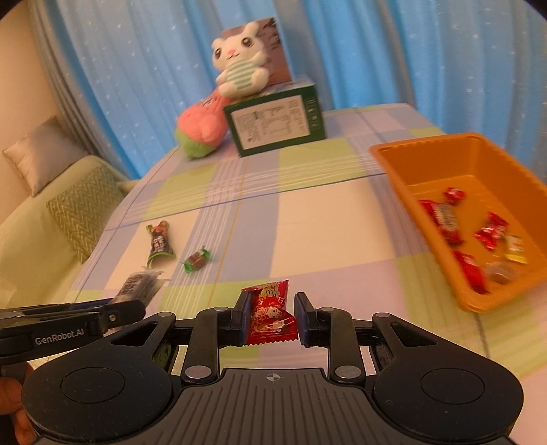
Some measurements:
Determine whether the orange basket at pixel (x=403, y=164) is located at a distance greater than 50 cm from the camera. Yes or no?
no
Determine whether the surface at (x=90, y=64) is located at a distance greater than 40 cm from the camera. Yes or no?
yes
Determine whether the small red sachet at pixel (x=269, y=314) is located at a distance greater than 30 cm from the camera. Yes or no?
no
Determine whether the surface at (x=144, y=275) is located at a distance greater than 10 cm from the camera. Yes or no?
yes
